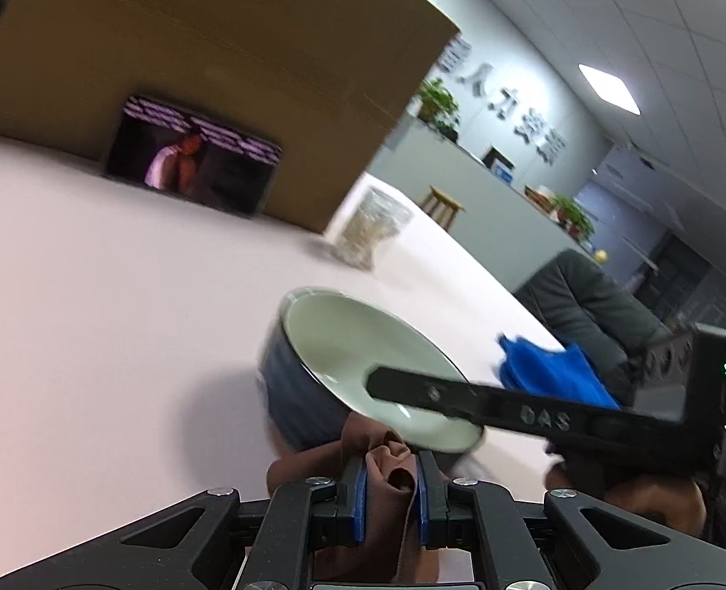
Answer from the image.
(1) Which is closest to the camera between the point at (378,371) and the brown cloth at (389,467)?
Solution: The brown cloth at (389,467)
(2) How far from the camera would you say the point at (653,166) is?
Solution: 470.5 cm
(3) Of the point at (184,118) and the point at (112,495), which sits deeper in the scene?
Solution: The point at (184,118)
